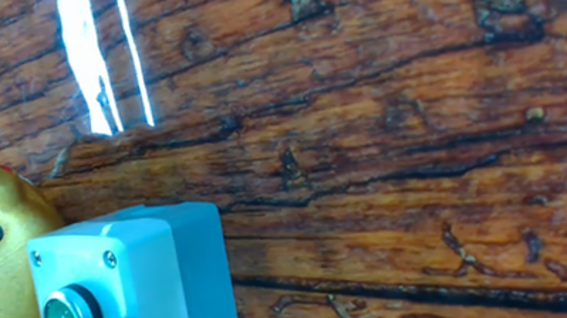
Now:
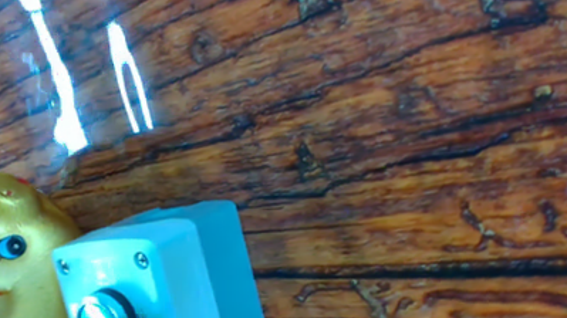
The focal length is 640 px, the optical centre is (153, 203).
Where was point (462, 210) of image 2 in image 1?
[444, 233]
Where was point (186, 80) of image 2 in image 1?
[176, 77]
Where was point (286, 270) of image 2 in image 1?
[264, 279]
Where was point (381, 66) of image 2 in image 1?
[371, 75]
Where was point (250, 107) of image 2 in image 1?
[238, 108]
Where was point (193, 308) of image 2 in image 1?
[161, 312]
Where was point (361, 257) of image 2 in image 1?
[339, 272]
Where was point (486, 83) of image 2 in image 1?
[477, 100]
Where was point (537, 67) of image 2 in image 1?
[531, 87]
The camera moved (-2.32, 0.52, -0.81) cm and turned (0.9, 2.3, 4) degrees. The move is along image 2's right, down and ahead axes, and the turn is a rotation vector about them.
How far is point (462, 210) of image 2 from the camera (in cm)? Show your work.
Match in image 1: (444, 233)
Lens distortion: small
Without the rotation = (444, 233) rotated by (-0.9, -2.3, -4) degrees = (415, 223)
Parallax in x = 415 − 462 = -47 px
Pixels from centre = 415 − 153 = 262 px
Depth = (focal length × move right − pixels from centre × move ahead) ÷ parallax = (640 × (-2.32) − 262 × (-0.81)) ÷ (-47) = (-1484.8 − (-212.22)) ÷ (-47) = -1272.58 ÷ (-47) = 27.1 cm
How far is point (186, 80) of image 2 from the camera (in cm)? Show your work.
Match in image 1: (176, 77)
Lens distortion: small
Without the rotation = (176, 77) rotated by (-0.9, -2.3, -4) degrees = (142, 87)
Parallax in x = 142 − 186 = -44 px
Pixels from centre = 142 − 153 = -11 px
Depth = (focal length × move right − pixels from centre × move ahead) ÷ parallax = (640 × (-2.32) − (-11) × (-0.81)) ÷ (-44) = (-1484.8 − 8.91) ÷ (-44) = -1493.71 ÷ (-44) = 33.9 cm
